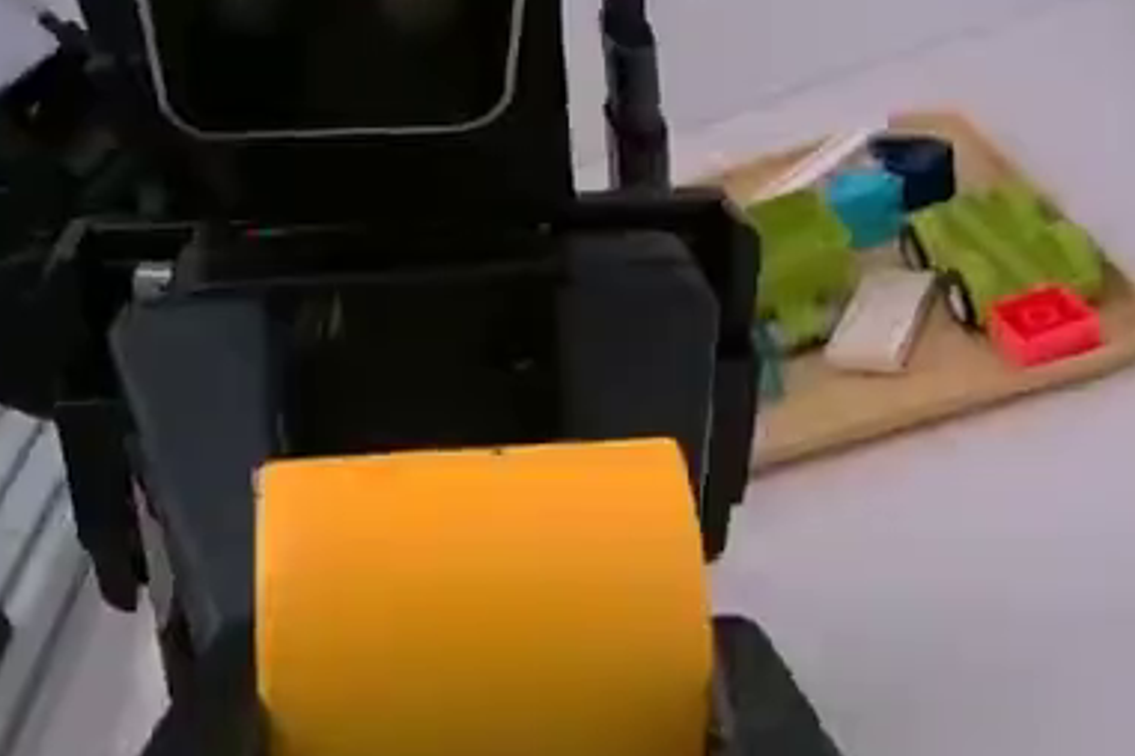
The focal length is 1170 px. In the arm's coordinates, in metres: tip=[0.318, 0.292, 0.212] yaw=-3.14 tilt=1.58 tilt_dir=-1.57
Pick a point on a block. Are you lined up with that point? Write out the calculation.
Block: pixel (487, 638)
Where the gripper would land if it went straight down: (497, 688)
Offset right in the image ≈ 0.004 m
Offset up in the image ≈ -0.009 m, after correcting for the viewing angle (in raw pixels, the point is above the landing spot)
Image right, in the arm's axes = (cos(yaw), sin(yaw)) = (cos(-3.14), sin(-3.14)) = (-1.000, -0.002)
Image up, in the arm's axes = (-sin(yaw), cos(yaw)) = (0.002, -1.000)
Move = offset right · image right + offset up · image up = 0.004 · (-1.000, -0.002) + (-0.009) · (0.002, -1.000) = (-0.004, 0.009) m
Target = tip + move = (0.318, 0.292) + (-0.004, 0.009) = (0.314, 0.301) m
Distance to move = √((-0.004)² + 0.009²) = 0.010 m
Lined up (within 0.02 m)? 0.010 < 0.02, so yes
